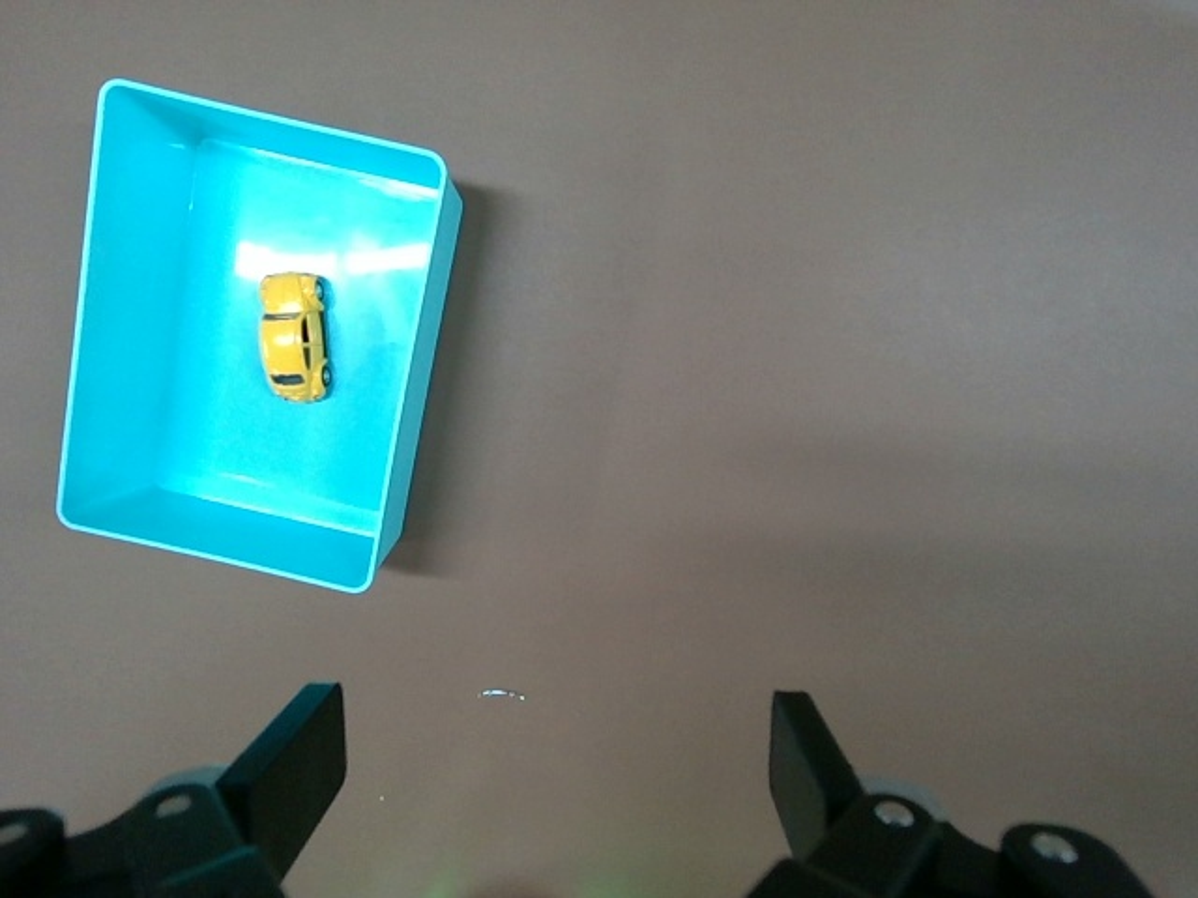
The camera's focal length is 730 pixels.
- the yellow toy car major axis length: 0.100 metres.
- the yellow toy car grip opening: 0.048 metres.
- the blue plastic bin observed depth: 0.622 metres.
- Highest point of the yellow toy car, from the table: 0.039 metres.
